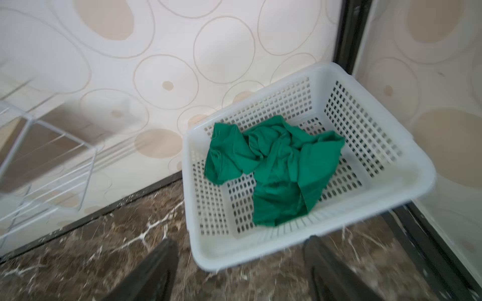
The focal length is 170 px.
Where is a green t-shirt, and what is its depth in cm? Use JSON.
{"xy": [276, 167], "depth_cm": 33.6}
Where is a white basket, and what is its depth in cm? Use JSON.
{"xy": [365, 136], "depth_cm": 29.5}
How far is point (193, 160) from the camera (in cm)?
35.1
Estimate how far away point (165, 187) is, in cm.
47.0
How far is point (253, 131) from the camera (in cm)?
38.9
